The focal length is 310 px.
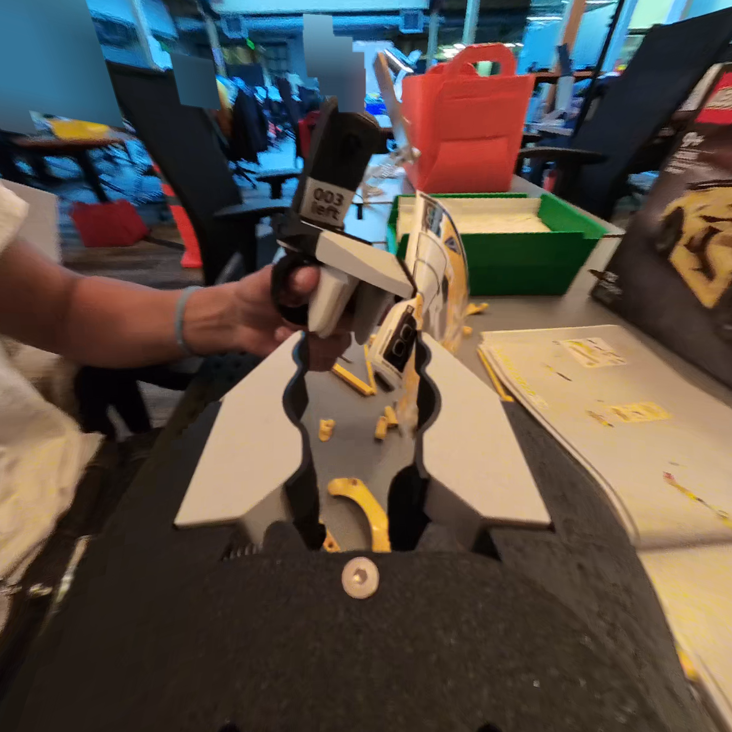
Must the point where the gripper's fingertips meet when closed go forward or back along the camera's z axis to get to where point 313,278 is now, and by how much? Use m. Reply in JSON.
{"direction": "forward", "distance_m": 0.027}

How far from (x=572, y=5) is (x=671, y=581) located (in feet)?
19.241

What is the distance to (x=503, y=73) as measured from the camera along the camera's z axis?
2.492ft

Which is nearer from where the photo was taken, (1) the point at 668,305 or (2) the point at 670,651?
(2) the point at 670,651

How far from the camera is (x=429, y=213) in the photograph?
0.162 metres

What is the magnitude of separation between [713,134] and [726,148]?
0.075 ft

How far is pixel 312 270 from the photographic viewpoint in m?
0.179

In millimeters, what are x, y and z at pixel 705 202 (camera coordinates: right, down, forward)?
(368, -177, 332)

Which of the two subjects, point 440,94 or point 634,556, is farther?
point 440,94

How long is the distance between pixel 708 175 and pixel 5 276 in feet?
2.363

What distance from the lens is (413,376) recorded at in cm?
14.4

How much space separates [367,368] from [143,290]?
0.877 ft

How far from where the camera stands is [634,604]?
50 mm

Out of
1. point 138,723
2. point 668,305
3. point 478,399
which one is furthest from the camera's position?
point 668,305

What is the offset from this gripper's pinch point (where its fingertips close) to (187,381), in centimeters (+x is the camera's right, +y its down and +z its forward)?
(-23.9, 3.6, 26.0)

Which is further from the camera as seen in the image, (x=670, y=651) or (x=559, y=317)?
(x=559, y=317)

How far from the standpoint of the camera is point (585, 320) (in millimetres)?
435

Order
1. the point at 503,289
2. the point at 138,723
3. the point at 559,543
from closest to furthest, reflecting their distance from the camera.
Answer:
the point at 138,723
the point at 559,543
the point at 503,289

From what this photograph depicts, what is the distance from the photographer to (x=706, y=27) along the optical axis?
2.634ft

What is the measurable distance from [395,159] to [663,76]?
804mm

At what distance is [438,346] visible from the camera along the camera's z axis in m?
0.119

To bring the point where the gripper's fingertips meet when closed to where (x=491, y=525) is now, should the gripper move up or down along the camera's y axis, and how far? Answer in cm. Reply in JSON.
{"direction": "down", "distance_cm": 4.7}

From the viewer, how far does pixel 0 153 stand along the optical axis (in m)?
2.885

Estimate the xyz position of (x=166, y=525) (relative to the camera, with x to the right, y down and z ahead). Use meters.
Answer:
(-0.040, 0.032, 0.061)

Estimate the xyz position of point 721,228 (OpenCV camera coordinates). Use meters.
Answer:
(0.374, -0.144, 0.323)

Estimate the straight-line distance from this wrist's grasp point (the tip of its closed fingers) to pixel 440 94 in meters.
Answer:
0.899

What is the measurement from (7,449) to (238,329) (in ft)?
0.716
